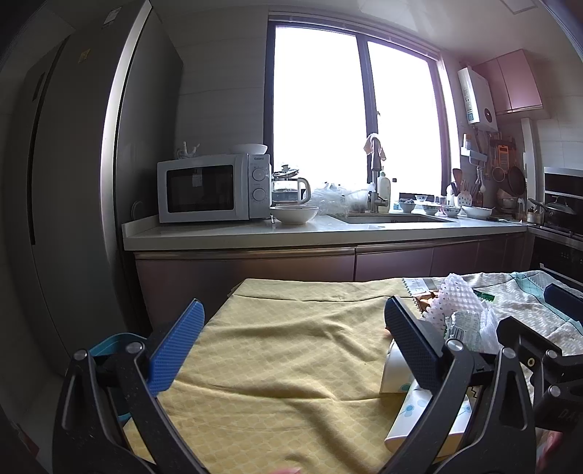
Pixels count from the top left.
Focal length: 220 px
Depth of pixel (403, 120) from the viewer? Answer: 1351 millimeters
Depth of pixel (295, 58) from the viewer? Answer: 1162 millimeters
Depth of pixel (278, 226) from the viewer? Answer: 763 millimeters
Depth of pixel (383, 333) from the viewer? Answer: 303 millimeters
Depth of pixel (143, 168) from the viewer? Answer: 716 millimeters
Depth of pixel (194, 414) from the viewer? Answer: 156 millimeters
